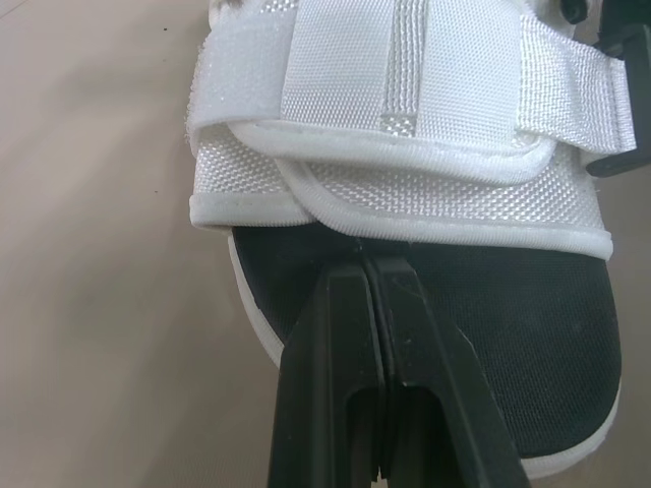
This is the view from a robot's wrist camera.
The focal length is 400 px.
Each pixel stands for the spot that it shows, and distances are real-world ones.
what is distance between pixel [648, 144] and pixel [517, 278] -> 1.6 inches.
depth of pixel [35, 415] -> 3.7 inches.
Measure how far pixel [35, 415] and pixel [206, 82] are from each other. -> 3.5 inches.
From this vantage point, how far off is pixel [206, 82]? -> 3.7 inches.
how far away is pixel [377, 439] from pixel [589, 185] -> 3.5 inches.
